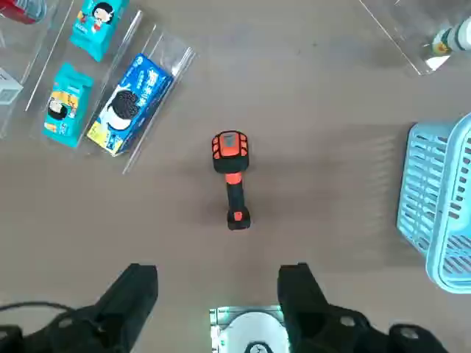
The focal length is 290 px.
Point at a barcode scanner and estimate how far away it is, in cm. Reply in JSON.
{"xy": [232, 176], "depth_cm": 54.5}
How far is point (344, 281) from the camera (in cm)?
70.1
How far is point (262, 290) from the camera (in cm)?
70.4
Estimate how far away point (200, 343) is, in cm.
74.5
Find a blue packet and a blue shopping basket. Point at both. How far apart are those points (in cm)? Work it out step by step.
Blue packet: at (129, 103), depth ≈ 49.6 cm
Blue shopping basket: at (438, 206), depth ≈ 47.3 cm
Gap in the image plane ≈ 55.4 cm
Depth gap = 49.6 - 47.3 = 2.3 cm
Total distance = √(gap in the image plane² + depth gap²) = √(55.4² + 2.3²) = 55.4 cm
